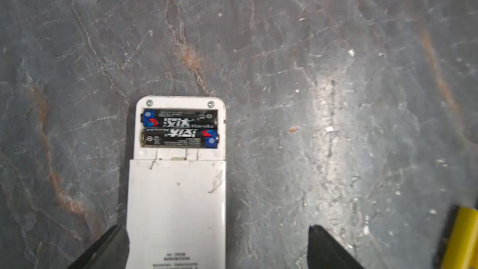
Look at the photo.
[INFO] camera range to the white remote control at pixel (176, 213): 11.8 centimeters
[INFO] side shift to align with the white remote control at pixel (176, 213): 2.1 centimeters to the left
